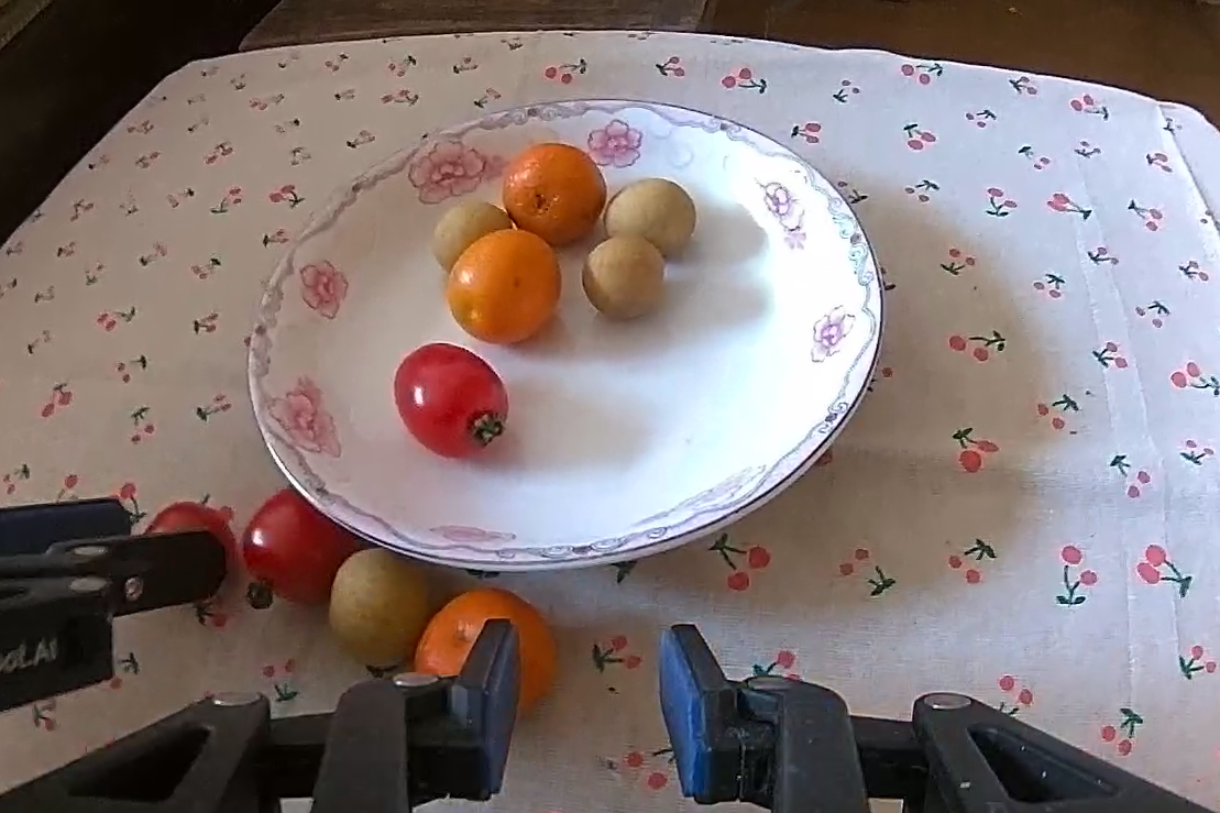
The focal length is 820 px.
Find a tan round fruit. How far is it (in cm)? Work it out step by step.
Pixel: (625, 271)
Edges: (623, 235), (623, 319)
Apparent span = 319 - 235 = 84 px
Real span ≈ 2.5 cm
Distance from the camera = focal length × real span / apparent span = 820 × 2.5 / 84 = 24.4 cm
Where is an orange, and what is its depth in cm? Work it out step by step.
Pixel: (552, 191)
Edges: (508, 166), (600, 214)
Apparent span = √((600 - 508)² + (214 - 166)²) = 104 px
Real span ≈ 3.4 cm
Distance from the camera = focal length × real span / apparent span = 820 × 3.4 / 104 = 26.8 cm
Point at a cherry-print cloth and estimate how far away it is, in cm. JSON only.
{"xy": [1089, 509], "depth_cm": 20.3}
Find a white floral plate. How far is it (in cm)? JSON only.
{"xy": [649, 429], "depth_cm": 23.1}
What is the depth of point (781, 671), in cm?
19.5
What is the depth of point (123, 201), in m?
0.341
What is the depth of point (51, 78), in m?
0.379
